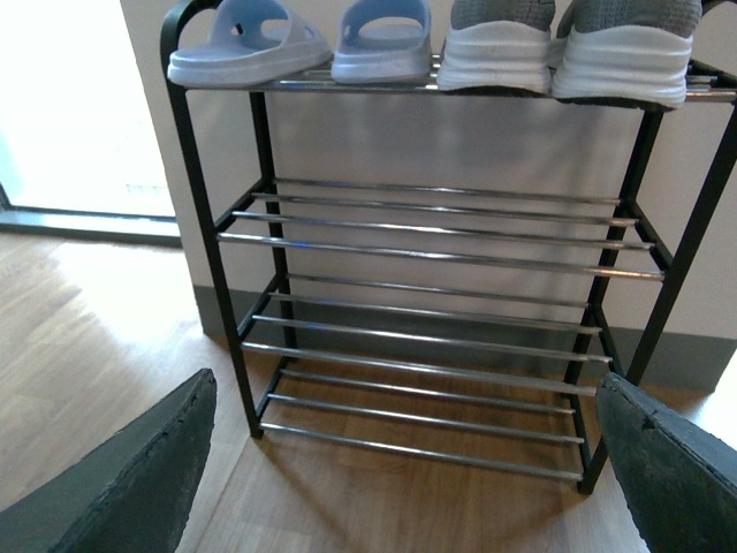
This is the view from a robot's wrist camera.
(1) The spot at pixel (x=228, y=484) or the spot at pixel (x=496, y=52), farther from camera?
Solution: spot at pixel (x=228, y=484)
(2) The spot at pixel (x=228, y=484) to the spot at pixel (x=62, y=387), how far? In millimeters, please. Just the number.
Solution: 446
(3) Compared with the spot at pixel (x=601, y=316), is the spot at pixel (x=184, y=502) closer to the camera? Answer yes or no.
Solution: Yes.
(4) The spot at pixel (x=192, y=485) or the spot at pixel (x=62, y=387): which one is farther away from the camera?
Solution: spot at pixel (x=62, y=387)
(5) Is the spot at pixel (x=378, y=470) nearer than 600 millimetres to the camera or not? Answer yes or no.
Solution: No.
(6) How long would a straight line from the spot at pixel (x=496, y=52) to the spot at pixel (x=184, y=502) be? In millimeters, please. Just the number.
Solution: 402
